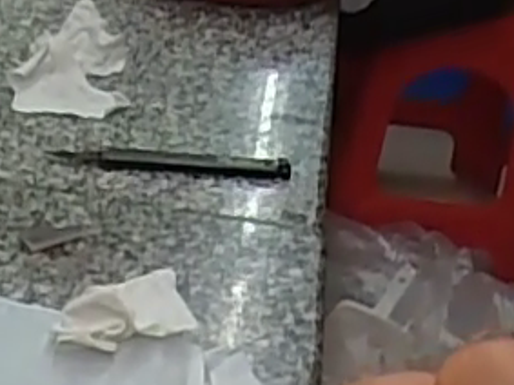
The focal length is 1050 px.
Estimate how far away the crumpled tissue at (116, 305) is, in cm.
53.2
